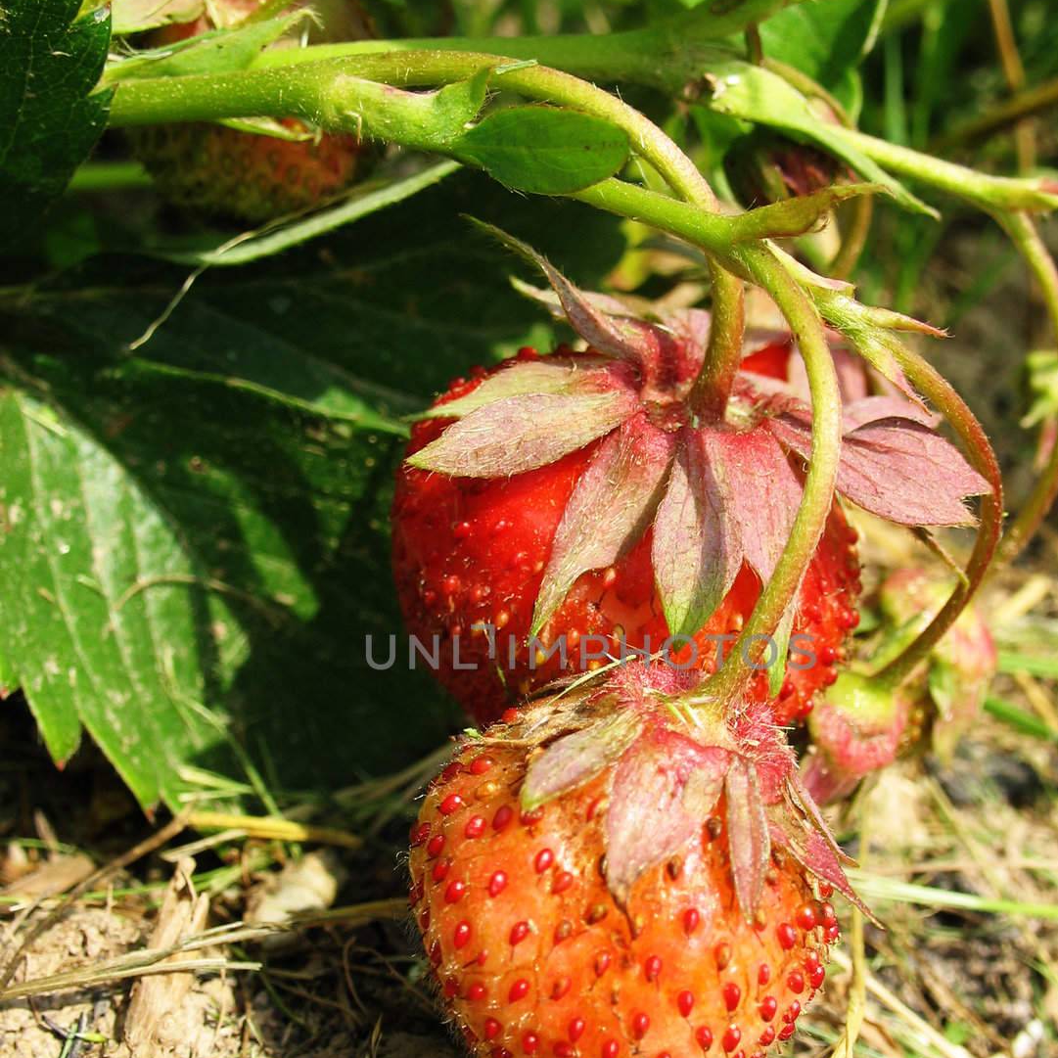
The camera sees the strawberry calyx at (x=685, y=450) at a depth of 0.15 metres.
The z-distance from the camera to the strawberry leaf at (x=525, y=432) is 0.15 metres.
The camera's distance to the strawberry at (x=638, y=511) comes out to 0.15 metres.
